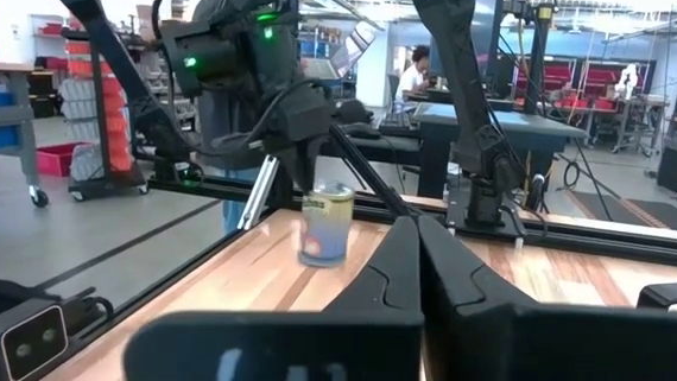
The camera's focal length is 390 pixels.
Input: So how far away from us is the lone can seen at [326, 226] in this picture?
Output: Estimated at 500 millimetres.
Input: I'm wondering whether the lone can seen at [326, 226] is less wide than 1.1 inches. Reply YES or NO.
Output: NO
